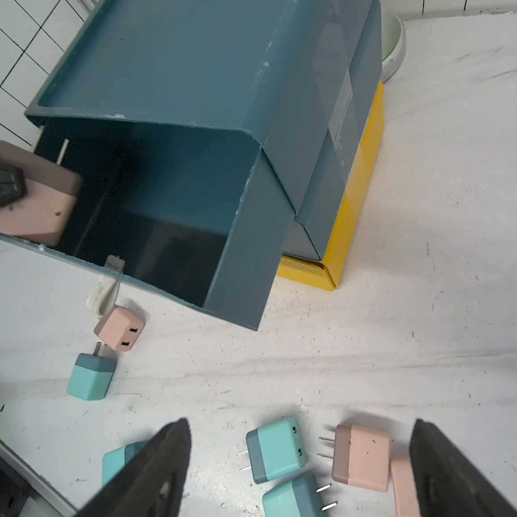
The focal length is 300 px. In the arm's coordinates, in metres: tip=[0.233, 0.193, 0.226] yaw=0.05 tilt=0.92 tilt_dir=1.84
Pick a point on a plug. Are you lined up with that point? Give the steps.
Plug: at (362, 445)
Spot straight below the gripper: (363, 423)
Offset right in the image ≈ 0.001 m
Offset up in the image ≈ -0.015 m
Image right, in the arm's axes = (cos(yaw), sin(yaw)) = (cos(0.05), sin(0.05)) = (0.999, 0.050)
Image up, in the arm's axes = (-sin(yaw), cos(yaw)) = (-0.050, 0.999)
Move = offset right * image right + offset up * image up = 0.001 * (0.999, 0.050) + (-0.015) * (-0.050, 0.999) = (0.002, -0.015) m
New position = tip + move = (0.233, 0.193) + (0.002, -0.015) = (0.235, 0.178) m
Length of the move = sqrt(0.002^2 + (-0.015)^2) = 0.015 m
Lined up (within 0.02 m)? 0.015 < 0.02, so yes
